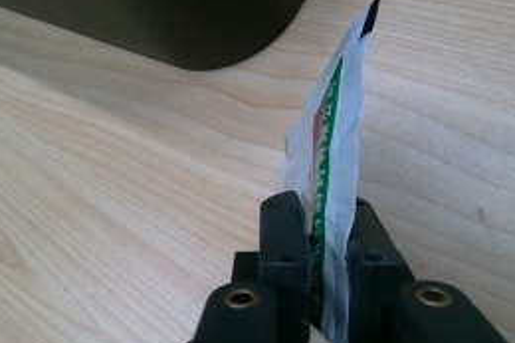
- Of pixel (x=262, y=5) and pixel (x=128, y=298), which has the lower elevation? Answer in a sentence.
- The one that's lower is pixel (x=128, y=298).
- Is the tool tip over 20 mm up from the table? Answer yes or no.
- Yes.
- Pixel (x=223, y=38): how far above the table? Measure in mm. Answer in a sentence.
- Pixel (x=223, y=38) is 17 mm above the table.
